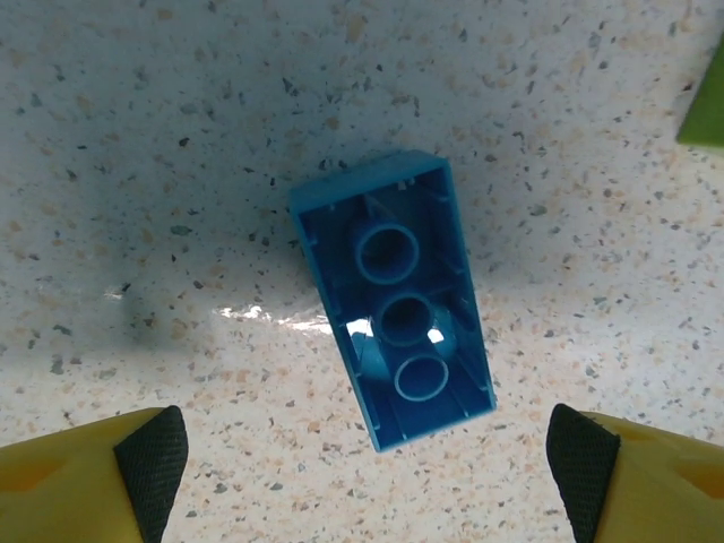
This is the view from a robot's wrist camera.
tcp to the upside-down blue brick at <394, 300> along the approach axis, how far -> roughly 0.013 m
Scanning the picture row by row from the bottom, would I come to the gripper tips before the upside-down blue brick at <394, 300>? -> yes
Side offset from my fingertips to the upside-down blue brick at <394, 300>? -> right by 0.005 m
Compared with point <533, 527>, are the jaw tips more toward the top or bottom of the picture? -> top
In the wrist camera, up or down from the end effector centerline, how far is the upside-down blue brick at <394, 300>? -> up by 0.025 m
